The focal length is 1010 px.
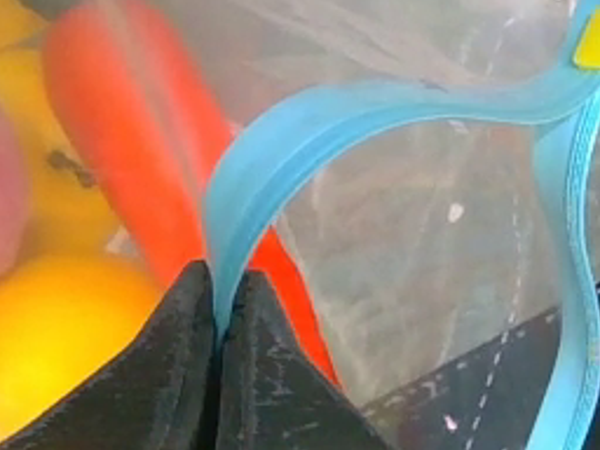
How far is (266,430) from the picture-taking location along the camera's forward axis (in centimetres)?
8.7

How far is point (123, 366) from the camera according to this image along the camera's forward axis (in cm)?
10.3

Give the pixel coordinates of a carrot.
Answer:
(134, 99)

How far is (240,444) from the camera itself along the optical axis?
0.277 feet

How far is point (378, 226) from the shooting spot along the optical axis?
49.0cm

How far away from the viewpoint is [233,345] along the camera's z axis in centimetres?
11.1

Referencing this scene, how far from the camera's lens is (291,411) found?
0.092 meters

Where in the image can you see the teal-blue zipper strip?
(348, 125)

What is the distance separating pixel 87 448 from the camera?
0.271 feet

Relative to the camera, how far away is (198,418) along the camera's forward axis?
92 millimetres
